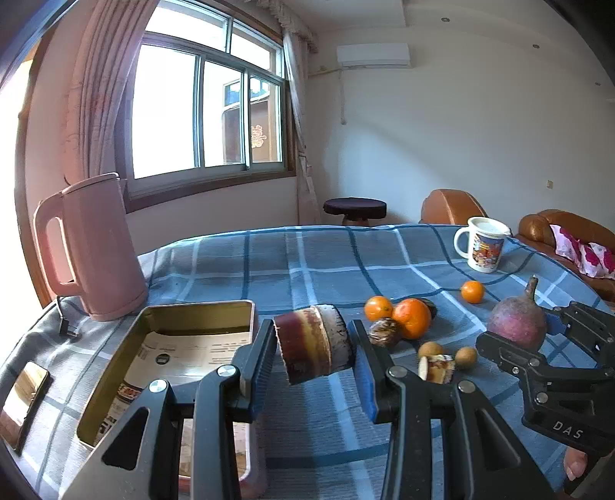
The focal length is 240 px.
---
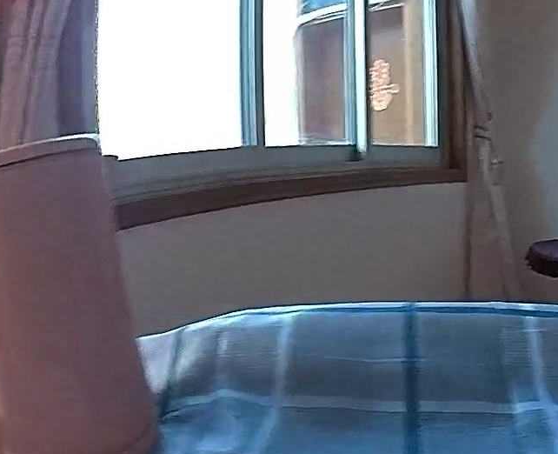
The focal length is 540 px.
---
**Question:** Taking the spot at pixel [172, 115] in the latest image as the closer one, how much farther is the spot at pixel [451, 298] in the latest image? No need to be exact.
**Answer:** By about 0.96 metres.

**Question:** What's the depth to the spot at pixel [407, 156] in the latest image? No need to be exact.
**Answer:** That's 2.19 metres.

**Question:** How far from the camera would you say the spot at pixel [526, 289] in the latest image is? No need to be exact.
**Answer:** It's roughly 2.40 metres from the lens.

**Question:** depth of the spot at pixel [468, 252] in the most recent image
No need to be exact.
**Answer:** 2.48 metres or so.

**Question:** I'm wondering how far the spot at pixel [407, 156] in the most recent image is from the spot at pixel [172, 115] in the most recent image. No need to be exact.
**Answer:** Roughly 1.12 metres.

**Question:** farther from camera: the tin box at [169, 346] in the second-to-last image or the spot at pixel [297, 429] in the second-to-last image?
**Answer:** The tin box at [169, 346] in the second-to-last image is further away.

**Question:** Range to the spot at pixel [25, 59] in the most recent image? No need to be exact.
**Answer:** Around 0.89 metres.

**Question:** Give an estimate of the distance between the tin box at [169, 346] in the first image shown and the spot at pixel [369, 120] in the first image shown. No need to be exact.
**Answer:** 2.68 metres or so.

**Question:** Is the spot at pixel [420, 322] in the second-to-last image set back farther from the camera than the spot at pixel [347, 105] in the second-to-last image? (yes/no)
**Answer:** No

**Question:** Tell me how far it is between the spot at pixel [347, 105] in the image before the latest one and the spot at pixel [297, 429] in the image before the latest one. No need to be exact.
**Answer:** roughly 2.81 metres

